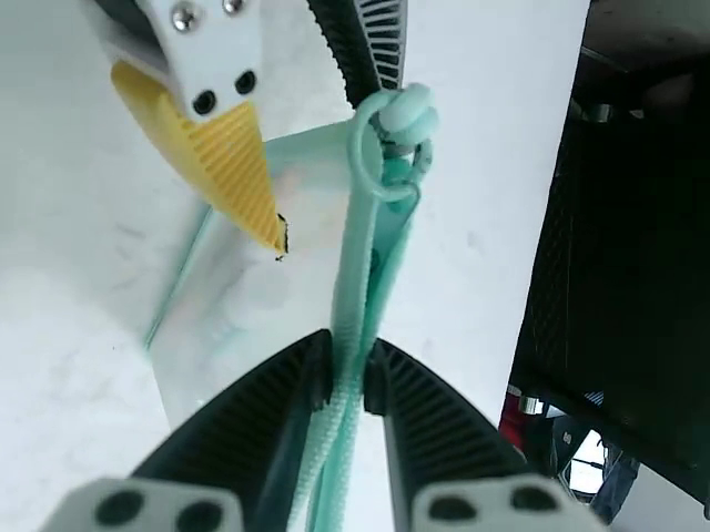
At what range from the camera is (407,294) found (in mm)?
433

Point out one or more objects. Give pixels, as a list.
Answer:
- pouch [221, 321]

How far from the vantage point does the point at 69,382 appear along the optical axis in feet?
0.917

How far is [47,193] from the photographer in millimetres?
247

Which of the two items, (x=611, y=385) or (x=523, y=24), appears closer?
(x=523, y=24)

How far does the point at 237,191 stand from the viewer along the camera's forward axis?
153mm

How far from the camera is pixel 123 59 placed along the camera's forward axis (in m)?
0.117

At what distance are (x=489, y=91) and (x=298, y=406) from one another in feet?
1.325

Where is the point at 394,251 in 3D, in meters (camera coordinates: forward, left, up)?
(0.142, -0.008, 0.004)

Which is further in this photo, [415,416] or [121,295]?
[121,295]

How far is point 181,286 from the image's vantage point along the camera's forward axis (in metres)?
0.291

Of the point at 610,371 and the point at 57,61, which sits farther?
the point at 610,371

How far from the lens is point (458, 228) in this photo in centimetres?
45.9

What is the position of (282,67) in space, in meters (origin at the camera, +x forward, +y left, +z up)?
(0.309, 0.051, 0.123)

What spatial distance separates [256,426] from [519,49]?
17.83 inches

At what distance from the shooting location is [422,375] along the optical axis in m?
0.116

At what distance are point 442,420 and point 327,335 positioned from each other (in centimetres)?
4.5

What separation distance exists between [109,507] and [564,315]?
78.0 centimetres
